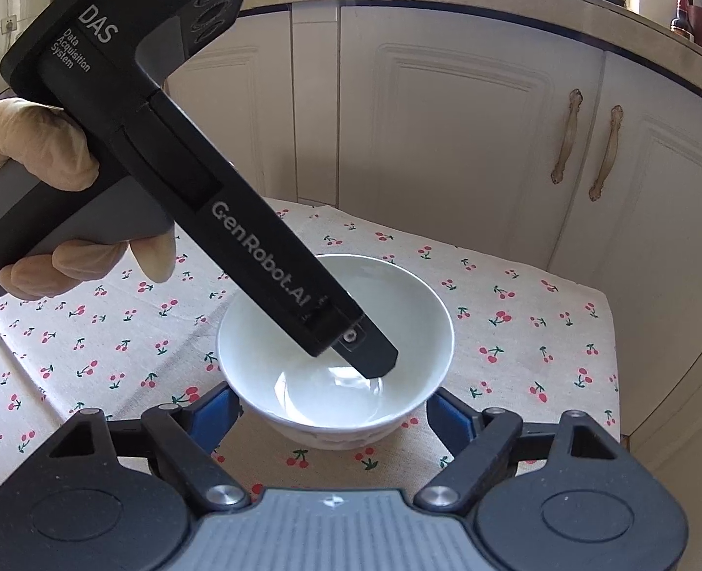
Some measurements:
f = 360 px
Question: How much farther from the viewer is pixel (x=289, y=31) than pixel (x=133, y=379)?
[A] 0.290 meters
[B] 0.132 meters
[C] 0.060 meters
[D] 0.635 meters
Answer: A

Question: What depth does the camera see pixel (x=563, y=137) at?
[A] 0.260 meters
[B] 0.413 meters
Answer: B

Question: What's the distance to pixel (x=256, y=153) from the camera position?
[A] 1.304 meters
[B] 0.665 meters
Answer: B

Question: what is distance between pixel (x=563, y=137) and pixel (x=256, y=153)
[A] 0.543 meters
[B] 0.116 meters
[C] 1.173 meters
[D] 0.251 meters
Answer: A

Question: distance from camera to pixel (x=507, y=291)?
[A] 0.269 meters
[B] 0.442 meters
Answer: A

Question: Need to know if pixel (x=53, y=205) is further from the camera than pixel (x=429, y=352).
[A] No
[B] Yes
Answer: A

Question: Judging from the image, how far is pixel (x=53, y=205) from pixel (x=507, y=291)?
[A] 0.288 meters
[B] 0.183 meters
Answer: A

